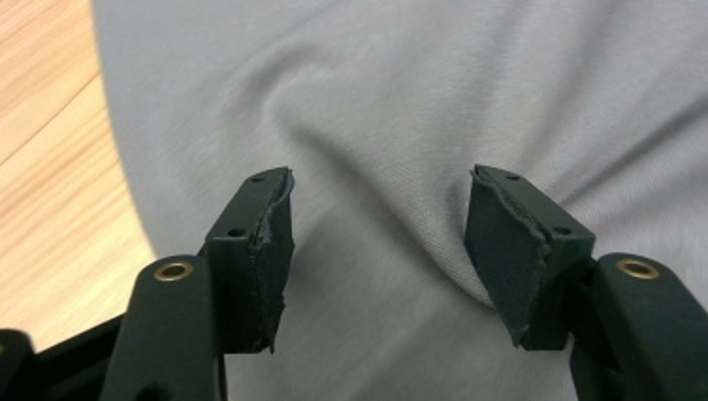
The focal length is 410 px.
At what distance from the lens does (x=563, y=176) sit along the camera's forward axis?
0.107m

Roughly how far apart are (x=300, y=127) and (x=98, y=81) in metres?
0.080

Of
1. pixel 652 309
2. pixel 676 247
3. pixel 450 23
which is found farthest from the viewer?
pixel 450 23

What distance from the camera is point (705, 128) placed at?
0.394ft

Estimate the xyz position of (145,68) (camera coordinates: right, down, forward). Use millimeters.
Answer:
(-75, -48, 149)

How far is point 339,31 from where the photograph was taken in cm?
14.6

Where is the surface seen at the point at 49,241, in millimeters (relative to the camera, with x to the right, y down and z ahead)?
(-93, 13, 123)

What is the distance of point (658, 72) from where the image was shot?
0.129 meters

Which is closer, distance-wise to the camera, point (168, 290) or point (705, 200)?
point (168, 290)

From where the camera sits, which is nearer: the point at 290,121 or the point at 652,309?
the point at 652,309

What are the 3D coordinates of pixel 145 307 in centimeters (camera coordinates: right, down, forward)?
(-3.2, 1.6, 6.2)

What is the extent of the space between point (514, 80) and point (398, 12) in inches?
1.91

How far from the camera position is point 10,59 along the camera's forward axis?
0.510 feet

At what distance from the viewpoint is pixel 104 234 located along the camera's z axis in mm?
123

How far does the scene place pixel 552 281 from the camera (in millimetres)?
74

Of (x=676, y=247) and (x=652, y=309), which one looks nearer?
(x=652, y=309)

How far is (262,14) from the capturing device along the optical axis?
6.09 inches

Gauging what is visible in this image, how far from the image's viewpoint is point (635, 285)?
0.214 feet

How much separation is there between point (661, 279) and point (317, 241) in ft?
0.239

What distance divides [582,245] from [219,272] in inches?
2.56

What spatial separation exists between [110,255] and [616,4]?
0.184 m

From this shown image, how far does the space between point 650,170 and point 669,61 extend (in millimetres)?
41

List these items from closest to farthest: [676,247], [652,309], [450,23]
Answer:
[652,309] < [676,247] < [450,23]
